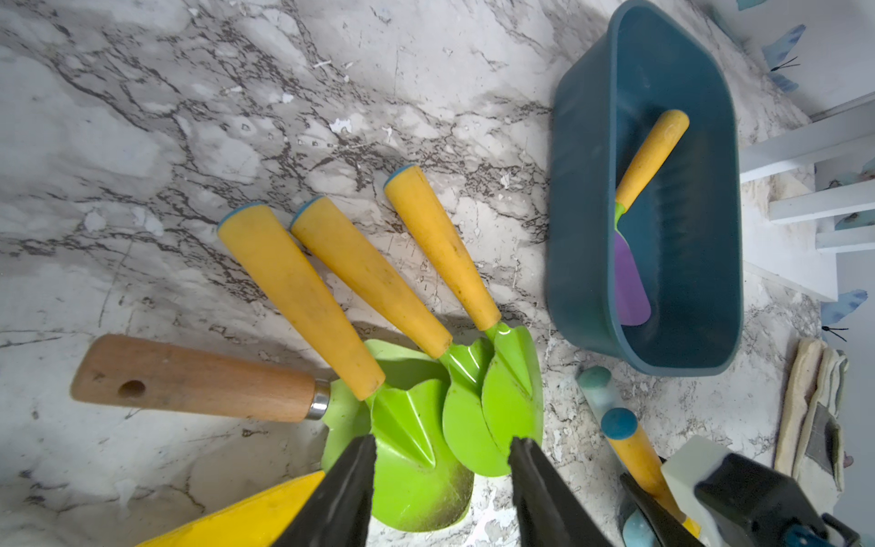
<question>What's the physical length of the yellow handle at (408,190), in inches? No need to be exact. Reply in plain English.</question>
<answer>Approximately 4 inches.</answer>
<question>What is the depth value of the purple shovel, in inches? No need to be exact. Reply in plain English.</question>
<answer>Somewhere near 10 inches.</answer>
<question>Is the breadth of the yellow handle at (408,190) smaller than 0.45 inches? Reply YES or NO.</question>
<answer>NO</answer>
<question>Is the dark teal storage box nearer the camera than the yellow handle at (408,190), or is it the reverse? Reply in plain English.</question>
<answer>It's the yellow handle.</answer>
